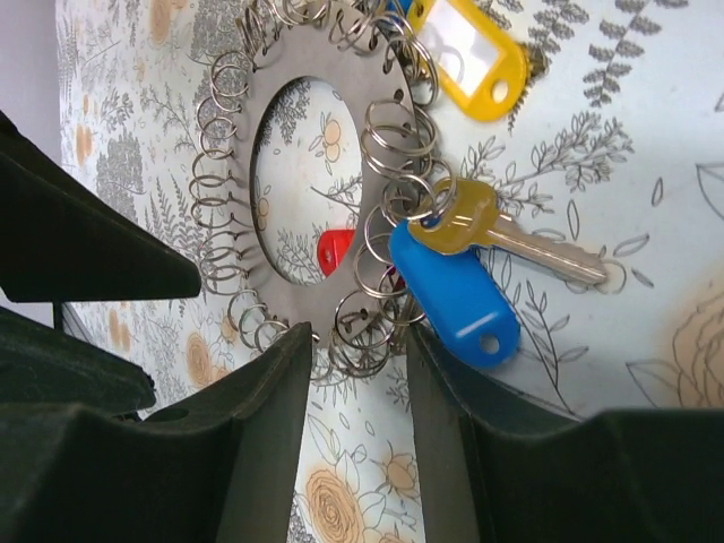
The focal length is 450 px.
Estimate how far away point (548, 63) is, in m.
0.11
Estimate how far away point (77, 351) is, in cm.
11.6
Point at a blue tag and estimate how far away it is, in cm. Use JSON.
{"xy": [453, 289], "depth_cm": 12.7}
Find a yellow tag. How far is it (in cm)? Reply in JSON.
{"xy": [475, 58], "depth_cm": 12.6}
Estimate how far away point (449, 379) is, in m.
0.10
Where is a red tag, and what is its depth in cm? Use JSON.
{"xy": [336, 249], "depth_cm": 17.6}
